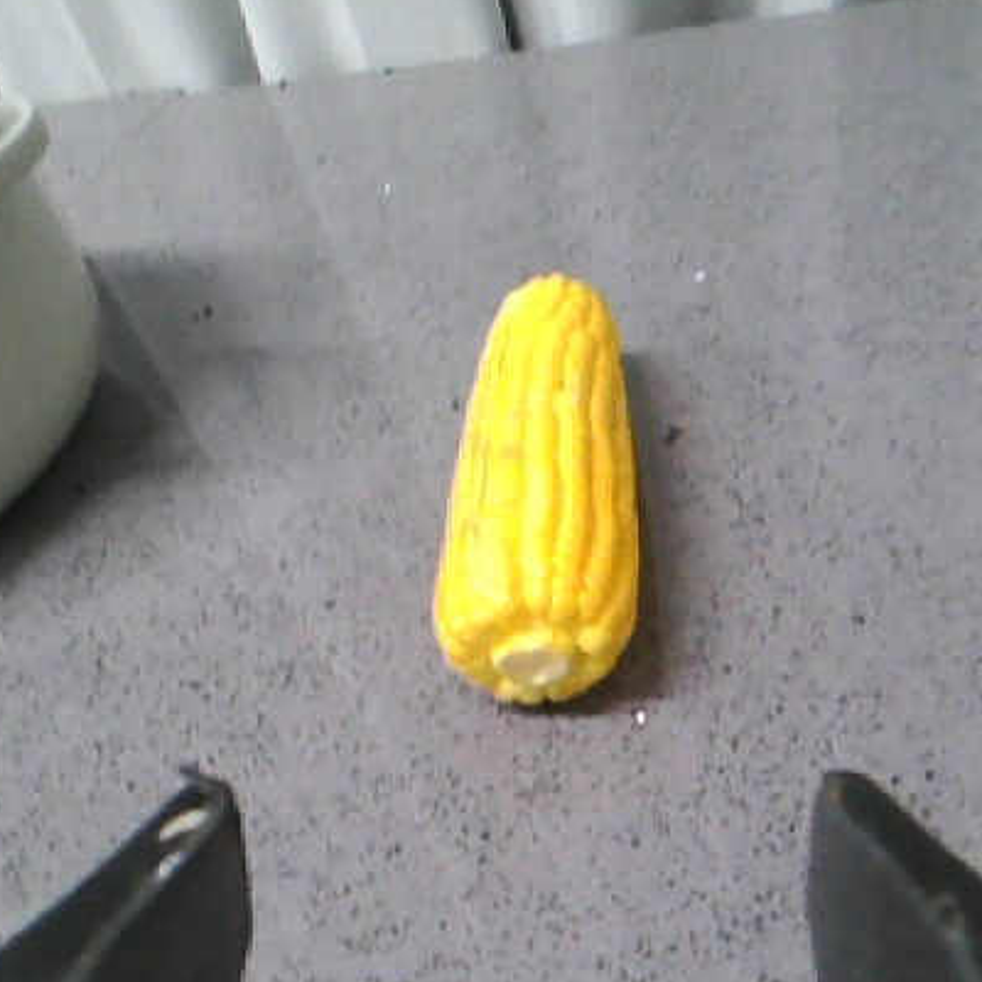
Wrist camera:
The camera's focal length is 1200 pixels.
In this image, how far are the gripper's fingertips from the corn (centimeters)?
16.6 cm

